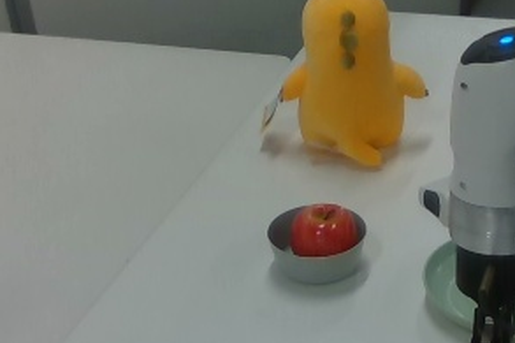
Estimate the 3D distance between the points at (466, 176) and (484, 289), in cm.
10.9
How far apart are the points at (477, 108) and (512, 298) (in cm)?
18.5
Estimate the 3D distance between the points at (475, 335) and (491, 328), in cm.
3.4
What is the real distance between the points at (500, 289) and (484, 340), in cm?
4.9
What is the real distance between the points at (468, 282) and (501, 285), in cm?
3.1
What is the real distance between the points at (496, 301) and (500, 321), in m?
0.020
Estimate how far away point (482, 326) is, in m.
0.971
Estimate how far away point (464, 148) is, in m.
0.887
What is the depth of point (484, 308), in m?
0.963
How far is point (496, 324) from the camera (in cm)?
96.4
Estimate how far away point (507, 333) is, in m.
0.988
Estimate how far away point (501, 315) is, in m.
0.965
